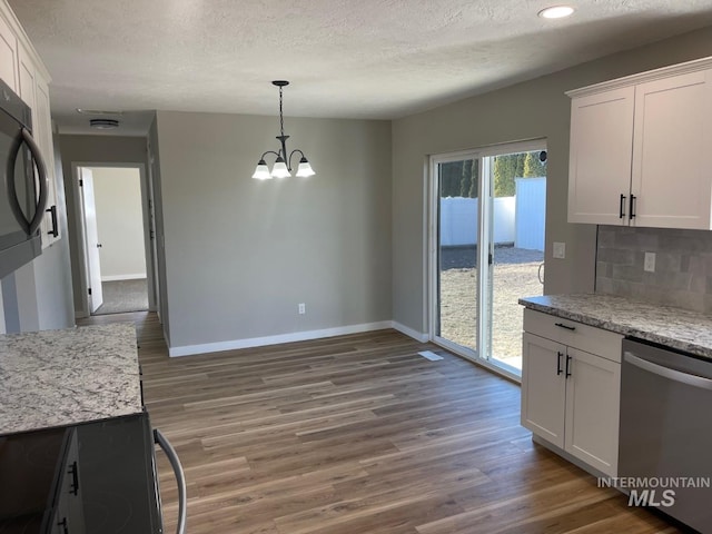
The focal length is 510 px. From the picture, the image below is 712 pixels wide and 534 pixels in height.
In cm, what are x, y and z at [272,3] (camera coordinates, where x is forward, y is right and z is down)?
(233, -38, -120)

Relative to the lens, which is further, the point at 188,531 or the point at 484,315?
the point at 484,315

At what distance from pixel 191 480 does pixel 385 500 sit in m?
1.11

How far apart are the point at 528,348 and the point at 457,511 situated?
1.08 m

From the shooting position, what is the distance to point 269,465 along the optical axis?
308cm

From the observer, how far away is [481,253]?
4.71 meters

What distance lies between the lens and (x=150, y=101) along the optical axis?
14.8 ft

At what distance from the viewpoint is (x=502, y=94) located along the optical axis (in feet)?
13.8

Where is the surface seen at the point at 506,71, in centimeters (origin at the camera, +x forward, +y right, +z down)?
(365, 107, -139)

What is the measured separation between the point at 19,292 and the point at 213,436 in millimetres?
1757

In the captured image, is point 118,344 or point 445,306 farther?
point 445,306

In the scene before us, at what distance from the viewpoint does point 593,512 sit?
2.57 metres

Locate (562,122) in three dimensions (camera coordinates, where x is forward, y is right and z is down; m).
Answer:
(3.64, 1.47, -1.02)

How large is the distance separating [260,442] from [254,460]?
24 cm

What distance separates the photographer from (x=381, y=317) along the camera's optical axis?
6.20m

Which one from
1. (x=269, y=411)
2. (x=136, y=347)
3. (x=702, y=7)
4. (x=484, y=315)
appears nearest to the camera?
(x=136, y=347)

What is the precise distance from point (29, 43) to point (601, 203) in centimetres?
299

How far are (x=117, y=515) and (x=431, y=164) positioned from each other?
4.85 m

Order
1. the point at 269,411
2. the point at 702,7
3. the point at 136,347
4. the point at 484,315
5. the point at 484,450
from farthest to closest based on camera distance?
the point at 484,315, the point at 269,411, the point at 484,450, the point at 702,7, the point at 136,347

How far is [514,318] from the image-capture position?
4.54 meters

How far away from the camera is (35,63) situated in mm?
2363

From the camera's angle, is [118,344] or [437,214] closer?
[118,344]

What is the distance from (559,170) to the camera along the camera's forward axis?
3.70 m
